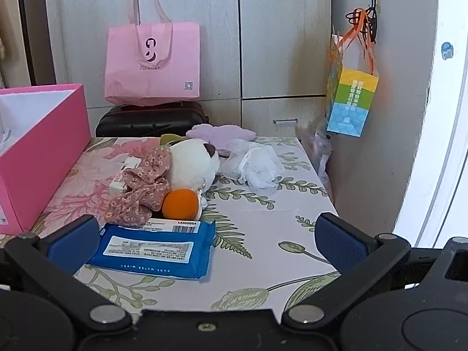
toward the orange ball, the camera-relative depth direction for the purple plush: closer
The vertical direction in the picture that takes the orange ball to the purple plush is up.
